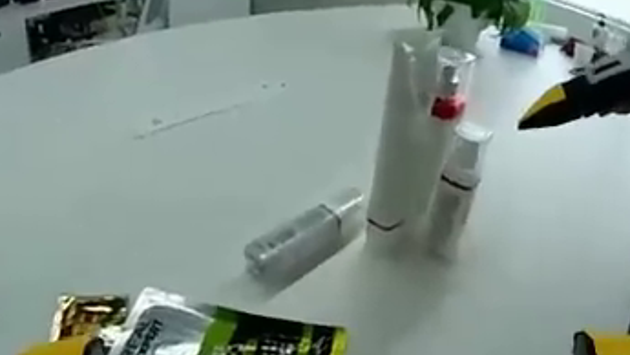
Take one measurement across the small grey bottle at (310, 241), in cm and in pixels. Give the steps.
Physical size ~ 4.5 cm
Endpoints: (295, 216), (323, 262)
Size in the image = sqrt((323 - 295)**2 + (262 - 216)**2) = 54 px
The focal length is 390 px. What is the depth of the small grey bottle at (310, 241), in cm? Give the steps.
Depth = focal length * physical size / size in the image = 390 * 4.5 / 54 = 32.5 cm
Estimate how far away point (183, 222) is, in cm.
34.4
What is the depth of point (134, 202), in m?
0.360
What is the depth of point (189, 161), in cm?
43.1
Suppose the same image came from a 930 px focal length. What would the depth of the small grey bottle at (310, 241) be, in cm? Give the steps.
Depth = focal length * physical size / size in the image = 930 * 4.5 / 54 = 77.5 cm
